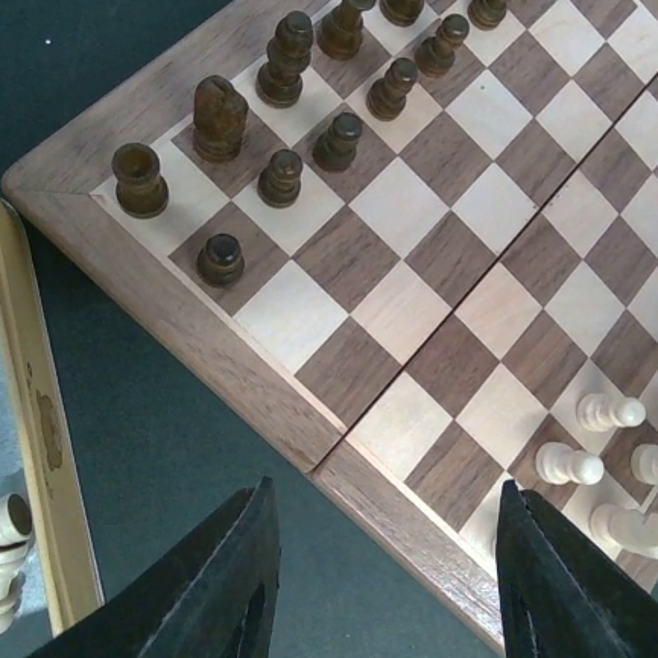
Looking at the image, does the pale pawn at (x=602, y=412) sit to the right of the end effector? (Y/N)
Y

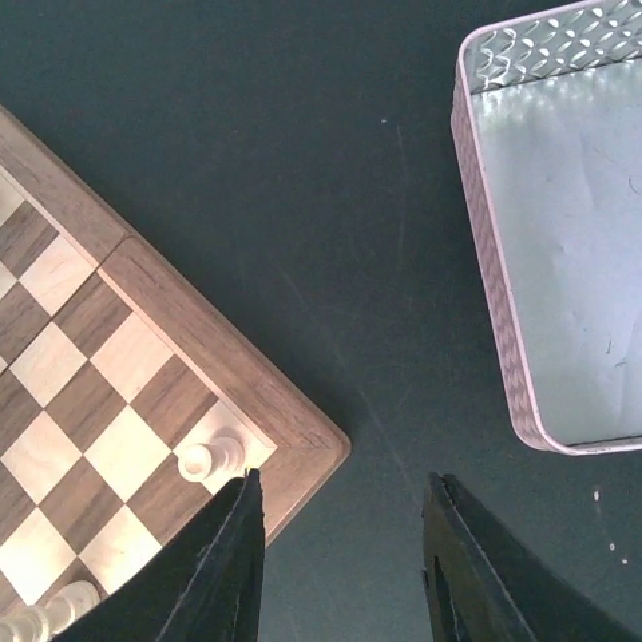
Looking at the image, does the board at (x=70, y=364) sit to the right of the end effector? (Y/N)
N

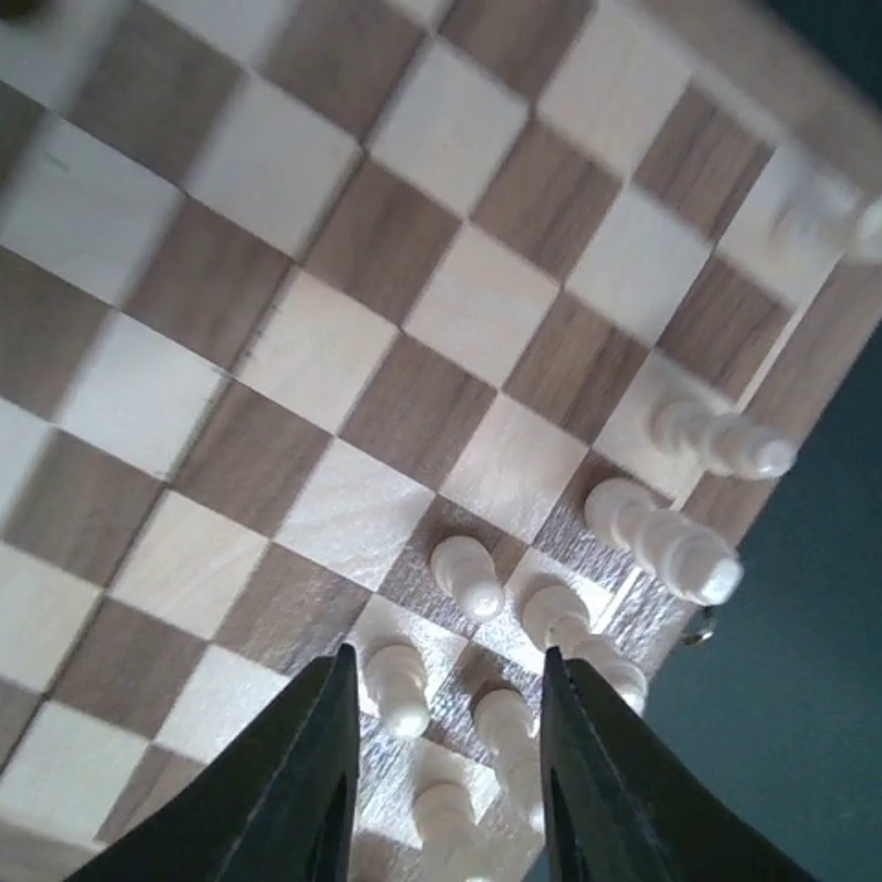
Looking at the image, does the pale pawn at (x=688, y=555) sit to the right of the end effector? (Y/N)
Y

